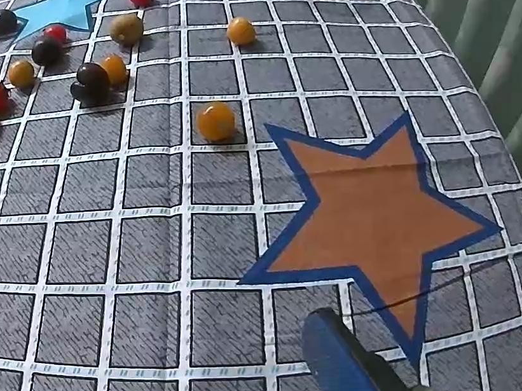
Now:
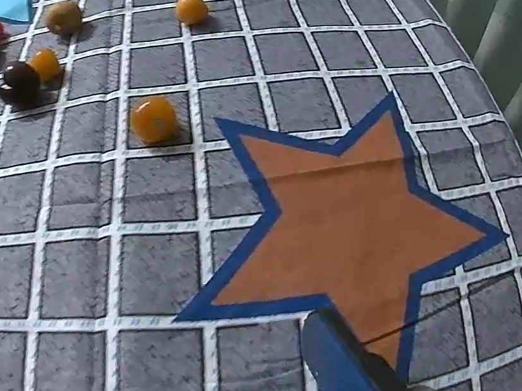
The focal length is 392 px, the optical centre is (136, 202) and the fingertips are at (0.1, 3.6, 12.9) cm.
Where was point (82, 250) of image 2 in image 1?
[155, 225]
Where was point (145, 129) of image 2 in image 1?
[209, 129]
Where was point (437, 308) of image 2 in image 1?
[445, 282]
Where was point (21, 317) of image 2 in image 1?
[99, 282]
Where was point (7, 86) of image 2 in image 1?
[81, 84]
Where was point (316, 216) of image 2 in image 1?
[348, 205]
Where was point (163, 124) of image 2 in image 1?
[225, 126]
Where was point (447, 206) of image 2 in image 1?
[452, 203]
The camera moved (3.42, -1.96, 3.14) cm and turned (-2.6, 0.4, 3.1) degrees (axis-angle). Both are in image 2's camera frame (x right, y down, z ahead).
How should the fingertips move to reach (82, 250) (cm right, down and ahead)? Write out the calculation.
In image 1: (155, 225)
Lens distortion: small
Corrected for the turn = (155, 225) rotated by (2.6, -0.4, -3.1) degrees = (153, 206)
Parallax in x = 153 - 82 = 71 px
Pixels from centre = 153 - 136 = 17 px
Depth = (focal length * move right - pixels from centre * move ahead) / parallax = (392 * 3.42 - 17 * 3.14) / 71 = (1340.64 - 53.38) / 71 = 1287.26 / 71 = 18.1 cm
Right of the camera = (x - centre x) * depth / focal length = (82 - 136) * 18.1 / 392 = -2.5 cm
Down from the camera = (y - centre y) * depth / focal length = (250 - 202) * 18.1 / 392 = 2.2 cm
From the fingertips = (right, down, depth) - fingertips = (-2.5, 2.2, 18.1) - (0.1, 3.6, 12.9) = (-2.6, -1.4, 5.2) cm
Would the fingertips close on that exact spot? no
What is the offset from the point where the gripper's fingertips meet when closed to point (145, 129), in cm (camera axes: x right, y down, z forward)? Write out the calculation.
In image 1: (209, 129)
Lens distortion: small
Corrected for the turn = (209, 129) rotated by (2.6, -0.4, -3.1) degrees = (202, 107)
Parallax in x = 202 - 145 = 57 px
Pixels from centre = 202 - 136 = 66 px
Depth = (focal length * move right - pixels from centre * move ahead) / parallax = (392 * 3.42 - 66 * 3.14) / 57 = (1340.64 - 207.24) / 57 = 1133.4 / 57 = 19.9 cm
Right of the camera = (x - centre x) * depth / focal length = (145 - 136) * 19.9 / 392 = 0.5 cm
Down from the camera = (y - centre y) * depth / focal length = (129 - 202) * 19.9 / 392 = -3.7 cm
From the fingertips = (right, down, depth) - fingertips = (0.5, -3.7, 19.9) - (0.1, 3.6, 12.9) = (0.4, -7.3, 7.0) cm
Would the fingertips close on that exact spot? no
